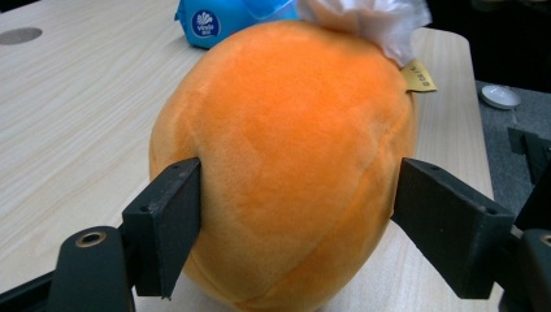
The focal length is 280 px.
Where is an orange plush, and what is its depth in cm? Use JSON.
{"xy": [286, 156], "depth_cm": 7.3}
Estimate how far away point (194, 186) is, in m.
0.080
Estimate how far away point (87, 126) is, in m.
0.232
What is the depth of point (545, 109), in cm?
133.0
